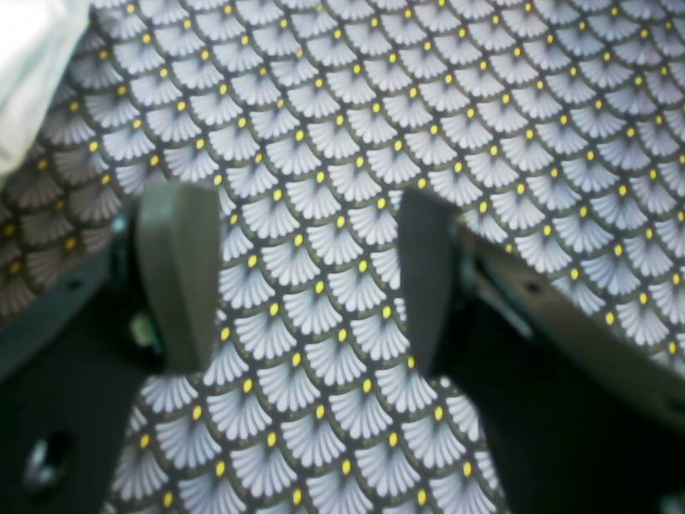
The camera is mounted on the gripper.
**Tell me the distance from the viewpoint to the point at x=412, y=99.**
0.286 metres.

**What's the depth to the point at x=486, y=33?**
0.308 metres.

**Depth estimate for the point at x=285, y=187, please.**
0.259 metres.

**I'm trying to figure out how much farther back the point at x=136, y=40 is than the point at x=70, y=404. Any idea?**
0.201 metres.

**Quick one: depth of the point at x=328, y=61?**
0.285 metres.

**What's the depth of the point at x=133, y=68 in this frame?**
0.265 metres.

